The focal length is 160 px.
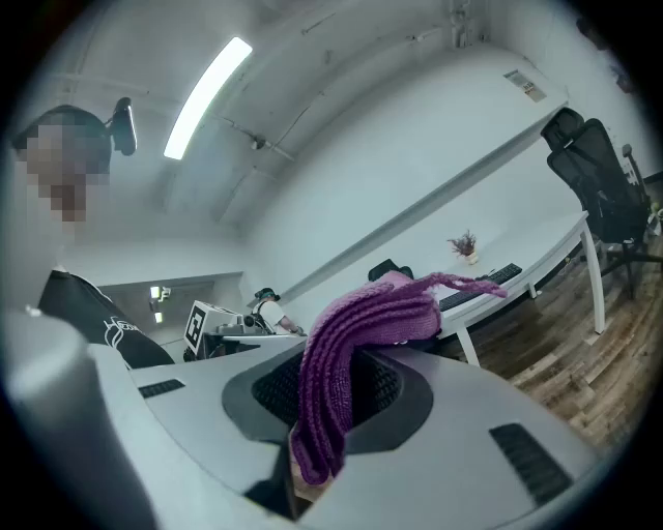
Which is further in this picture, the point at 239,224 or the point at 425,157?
the point at 239,224

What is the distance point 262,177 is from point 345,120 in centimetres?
145.8

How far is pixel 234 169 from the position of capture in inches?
72.19

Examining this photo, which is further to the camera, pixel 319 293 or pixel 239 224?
pixel 239 224

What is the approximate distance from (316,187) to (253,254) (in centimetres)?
161.1

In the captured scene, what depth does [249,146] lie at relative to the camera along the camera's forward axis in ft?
5.350

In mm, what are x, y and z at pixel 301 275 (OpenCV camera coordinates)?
(-396, 181, 2109)

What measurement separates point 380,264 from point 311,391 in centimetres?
166.2

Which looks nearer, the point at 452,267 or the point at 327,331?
the point at 327,331

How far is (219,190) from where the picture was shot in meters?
2.014

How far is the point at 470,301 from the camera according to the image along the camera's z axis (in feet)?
1.882

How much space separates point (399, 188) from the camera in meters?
1.448

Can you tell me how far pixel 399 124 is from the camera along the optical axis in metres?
1.358

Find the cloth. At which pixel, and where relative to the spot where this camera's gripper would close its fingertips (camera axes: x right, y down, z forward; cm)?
(352,343), offset (1.9, -1.0, -2.8)

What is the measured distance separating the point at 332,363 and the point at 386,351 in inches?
1.19

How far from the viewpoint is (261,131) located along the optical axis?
1454mm

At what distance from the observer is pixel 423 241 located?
1499mm

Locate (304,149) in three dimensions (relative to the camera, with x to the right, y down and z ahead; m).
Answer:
(-0.393, -1.650, 1.983)

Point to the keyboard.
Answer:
[507, 272]
